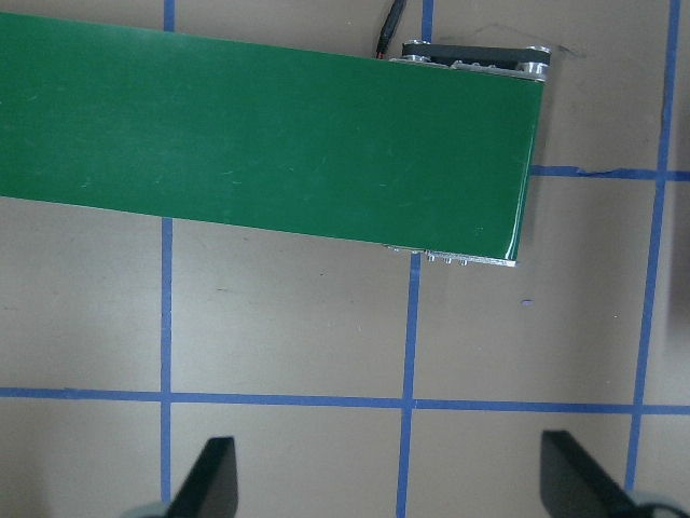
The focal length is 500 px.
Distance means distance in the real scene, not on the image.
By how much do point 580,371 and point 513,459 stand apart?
114mm

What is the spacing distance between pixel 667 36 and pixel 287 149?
0.386m

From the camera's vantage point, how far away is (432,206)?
0.420 meters

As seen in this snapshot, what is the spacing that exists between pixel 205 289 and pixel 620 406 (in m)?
0.441

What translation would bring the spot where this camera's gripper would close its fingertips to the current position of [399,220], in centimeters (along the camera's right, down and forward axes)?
(2.9, -8.9, 26.0)

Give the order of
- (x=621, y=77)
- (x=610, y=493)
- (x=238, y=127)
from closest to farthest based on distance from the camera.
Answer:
(x=610, y=493), (x=238, y=127), (x=621, y=77)

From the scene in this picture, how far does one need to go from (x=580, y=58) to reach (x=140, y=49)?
0.400 meters

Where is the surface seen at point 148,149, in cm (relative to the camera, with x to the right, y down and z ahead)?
(-16.8, -8.8, 41.0)

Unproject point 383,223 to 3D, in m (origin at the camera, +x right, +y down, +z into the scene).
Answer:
(0.027, -0.027, 0.419)

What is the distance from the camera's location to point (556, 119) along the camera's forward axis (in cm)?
48.4

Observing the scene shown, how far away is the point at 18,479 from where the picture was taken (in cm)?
50.9

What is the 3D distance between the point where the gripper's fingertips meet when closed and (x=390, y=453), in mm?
384

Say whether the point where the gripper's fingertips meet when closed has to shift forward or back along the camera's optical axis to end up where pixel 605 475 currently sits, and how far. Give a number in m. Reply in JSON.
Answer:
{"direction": "back", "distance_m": 0.042}

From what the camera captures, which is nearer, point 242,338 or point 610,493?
point 610,493

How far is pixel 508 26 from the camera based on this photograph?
1.558 feet

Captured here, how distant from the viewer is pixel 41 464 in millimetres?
508

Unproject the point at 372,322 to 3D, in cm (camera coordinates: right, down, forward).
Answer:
(2.1, 6.7, 50.0)

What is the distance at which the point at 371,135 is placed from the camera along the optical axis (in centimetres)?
41.4

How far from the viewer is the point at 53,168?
40.9cm

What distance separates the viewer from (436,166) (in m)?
0.417

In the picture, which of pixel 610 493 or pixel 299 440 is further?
pixel 299 440

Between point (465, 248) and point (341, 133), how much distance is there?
0.467 ft

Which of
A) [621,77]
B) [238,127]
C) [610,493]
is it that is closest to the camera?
[610,493]

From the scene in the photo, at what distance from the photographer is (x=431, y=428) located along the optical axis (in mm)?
512

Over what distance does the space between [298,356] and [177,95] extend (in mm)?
266

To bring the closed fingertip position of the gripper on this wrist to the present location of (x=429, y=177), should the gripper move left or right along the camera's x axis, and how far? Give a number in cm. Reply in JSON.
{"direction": "right", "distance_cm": 5.5}
